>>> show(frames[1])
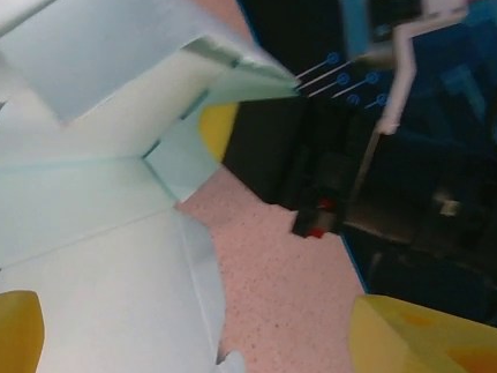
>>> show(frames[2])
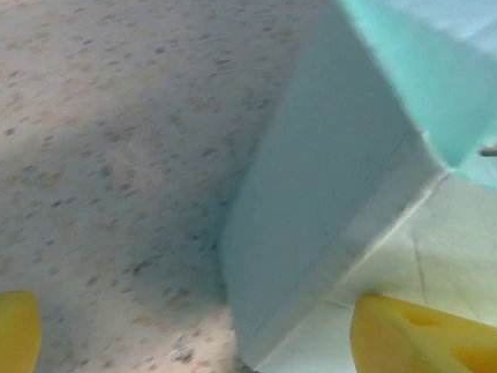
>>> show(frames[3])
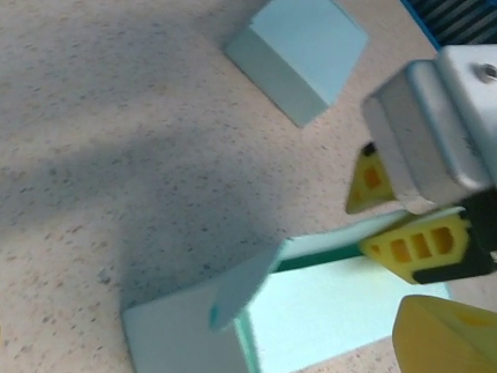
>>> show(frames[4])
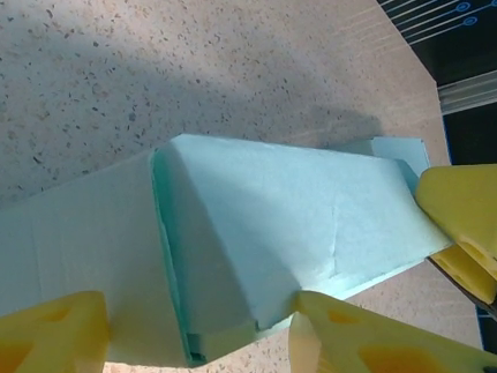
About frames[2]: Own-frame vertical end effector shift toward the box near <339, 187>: up
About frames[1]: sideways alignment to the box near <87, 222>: 5 centimetres to the left
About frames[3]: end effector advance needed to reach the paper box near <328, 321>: 7 centimetres
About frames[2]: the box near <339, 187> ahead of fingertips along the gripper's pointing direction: 1 centimetre
